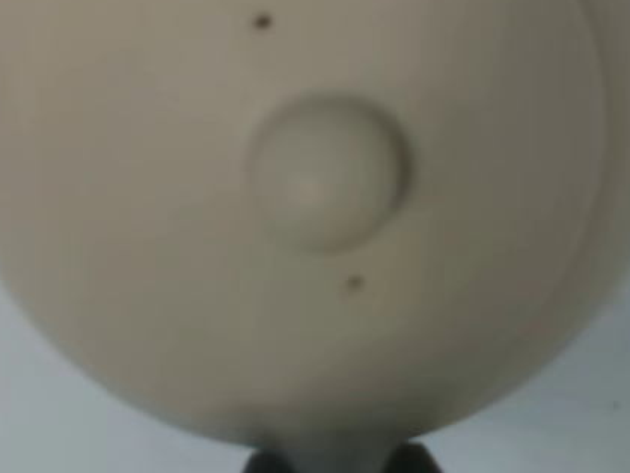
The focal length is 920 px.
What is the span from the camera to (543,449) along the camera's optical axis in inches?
9.07

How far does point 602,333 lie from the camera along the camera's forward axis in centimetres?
22.4

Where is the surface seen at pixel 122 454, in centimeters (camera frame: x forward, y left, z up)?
(21.2, 4.4, -5.0)

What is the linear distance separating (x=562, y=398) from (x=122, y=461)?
10.7cm

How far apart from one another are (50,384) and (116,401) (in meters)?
0.015

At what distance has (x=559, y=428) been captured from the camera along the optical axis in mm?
229

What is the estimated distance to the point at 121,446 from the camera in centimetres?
21.1

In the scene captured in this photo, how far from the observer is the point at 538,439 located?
0.229m

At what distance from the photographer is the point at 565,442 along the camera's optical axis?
0.231m

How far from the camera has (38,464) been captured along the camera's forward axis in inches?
8.17

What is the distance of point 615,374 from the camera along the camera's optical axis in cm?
22.7

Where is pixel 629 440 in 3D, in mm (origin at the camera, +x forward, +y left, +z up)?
(234, -79, -52)
